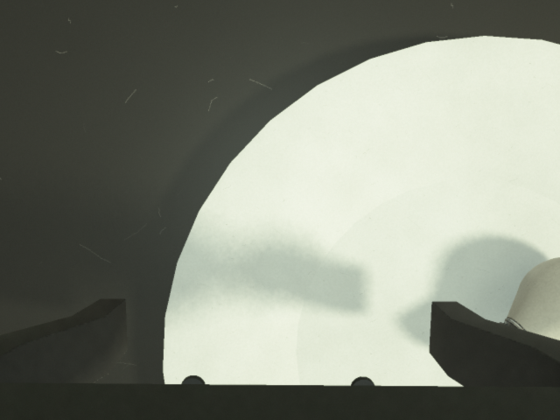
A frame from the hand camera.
Determine the left-right offset of the plate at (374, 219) from the fingertips. -> 3.9 centimeters right.
Check: the bulb lies to the left of the end effector? True or false? -> False
In this wrist-cam shot, is point (506, 49) right of the fingers? True or false? -> True
Does point (176, 167) lie on the left-hand or right-hand side of the gripper? -> Hmm, left.
The plate: does the gripper go up or down in its camera picture to point straight at it? -> Up, in the camera frame.
Determine, in the wrist camera frame, whether the TCP must shift up or down to point straight at point (506, 49). -> Camera frame says up.
how far left-right is point (290, 155) relative to the hand -> Around 0.4 centimeters right.
